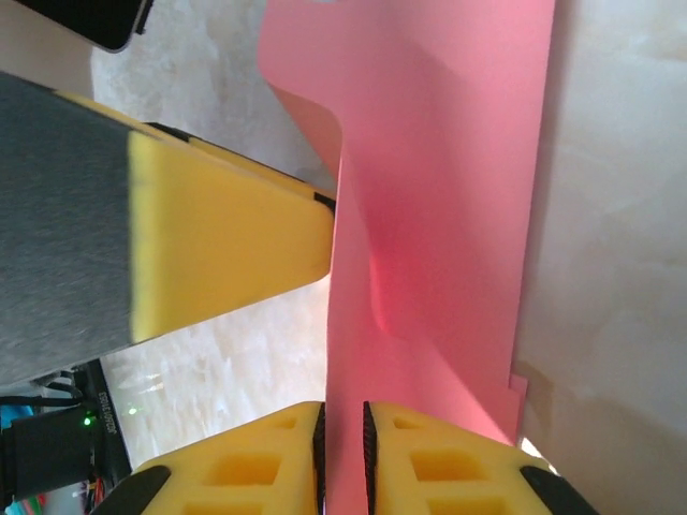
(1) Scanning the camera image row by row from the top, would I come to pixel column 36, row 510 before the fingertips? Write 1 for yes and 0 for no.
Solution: 0.
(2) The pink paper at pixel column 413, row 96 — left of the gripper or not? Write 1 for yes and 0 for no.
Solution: 0
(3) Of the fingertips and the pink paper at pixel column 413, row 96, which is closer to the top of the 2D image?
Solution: The pink paper at pixel column 413, row 96 is closer to the top edge than the fingertips.
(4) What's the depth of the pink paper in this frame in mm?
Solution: It's 117 millimetres away.
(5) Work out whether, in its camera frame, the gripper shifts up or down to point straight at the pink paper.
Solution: Nudge it up.
